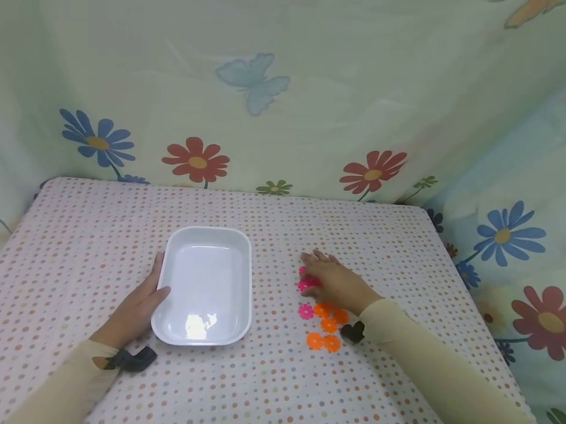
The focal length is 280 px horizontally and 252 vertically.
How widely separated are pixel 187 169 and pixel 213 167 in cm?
6.9

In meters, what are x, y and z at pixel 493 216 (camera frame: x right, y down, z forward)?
(0.513, 0.012, 0.728)

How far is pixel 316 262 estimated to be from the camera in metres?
0.594

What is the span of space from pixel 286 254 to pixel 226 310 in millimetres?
193

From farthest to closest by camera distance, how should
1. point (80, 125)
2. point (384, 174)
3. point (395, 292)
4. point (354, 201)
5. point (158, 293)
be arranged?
point (354, 201), point (384, 174), point (395, 292), point (80, 125), point (158, 293)

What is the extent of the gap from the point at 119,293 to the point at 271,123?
1.543 ft

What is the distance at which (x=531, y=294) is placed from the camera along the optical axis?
2.063 feet

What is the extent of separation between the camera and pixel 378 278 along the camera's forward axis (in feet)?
2.160

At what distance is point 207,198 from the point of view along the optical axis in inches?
28.01

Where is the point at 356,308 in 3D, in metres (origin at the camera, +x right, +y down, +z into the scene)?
(0.129, 0.189, 0.502)

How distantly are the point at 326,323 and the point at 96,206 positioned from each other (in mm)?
583

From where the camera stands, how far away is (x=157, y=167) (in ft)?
2.116

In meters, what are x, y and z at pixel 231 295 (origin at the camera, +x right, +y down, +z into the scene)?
(-0.104, 0.186, 0.553)

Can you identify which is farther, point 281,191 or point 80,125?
point 281,191

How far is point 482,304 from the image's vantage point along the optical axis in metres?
0.718

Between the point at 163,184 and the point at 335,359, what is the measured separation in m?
0.584

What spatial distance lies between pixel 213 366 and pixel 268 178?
0.465 metres

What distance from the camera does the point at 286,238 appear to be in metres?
0.677

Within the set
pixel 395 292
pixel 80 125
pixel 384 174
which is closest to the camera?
pixel 80 125

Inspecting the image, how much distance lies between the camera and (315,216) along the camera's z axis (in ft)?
2.433

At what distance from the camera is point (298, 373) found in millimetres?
491

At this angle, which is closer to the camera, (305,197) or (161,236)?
(161,236)
